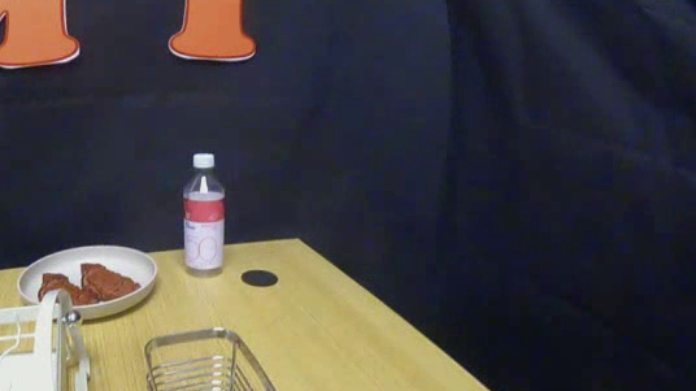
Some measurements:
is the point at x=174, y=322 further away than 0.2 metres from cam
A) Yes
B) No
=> A)
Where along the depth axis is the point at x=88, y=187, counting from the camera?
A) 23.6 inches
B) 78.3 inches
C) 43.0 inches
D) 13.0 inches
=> A)
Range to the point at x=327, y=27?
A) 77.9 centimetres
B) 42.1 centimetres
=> A)
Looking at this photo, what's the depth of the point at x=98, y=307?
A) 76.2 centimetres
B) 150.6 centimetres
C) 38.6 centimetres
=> C)
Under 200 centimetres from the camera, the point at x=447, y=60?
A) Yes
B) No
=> A)
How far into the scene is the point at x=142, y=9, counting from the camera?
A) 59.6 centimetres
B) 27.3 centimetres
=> A)
